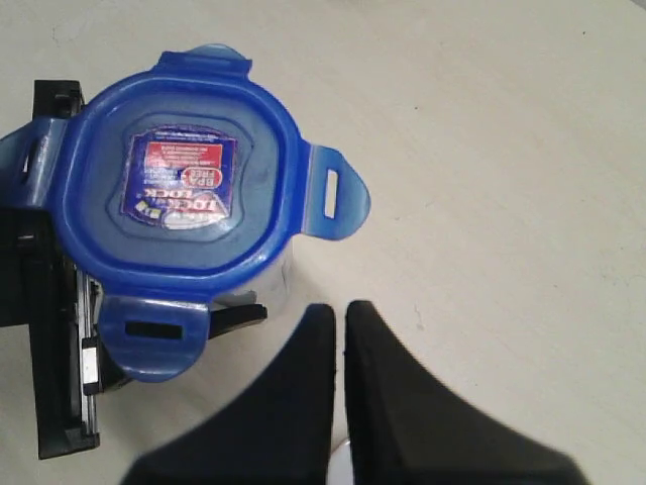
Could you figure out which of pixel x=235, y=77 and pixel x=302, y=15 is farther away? pixel x=302, y=15
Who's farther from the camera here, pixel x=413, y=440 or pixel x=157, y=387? pixel x=157, y=387
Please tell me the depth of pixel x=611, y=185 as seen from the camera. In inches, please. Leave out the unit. 14.5
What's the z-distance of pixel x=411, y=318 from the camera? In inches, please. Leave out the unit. 12.9
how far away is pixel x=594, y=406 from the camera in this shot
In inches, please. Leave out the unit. 12.3
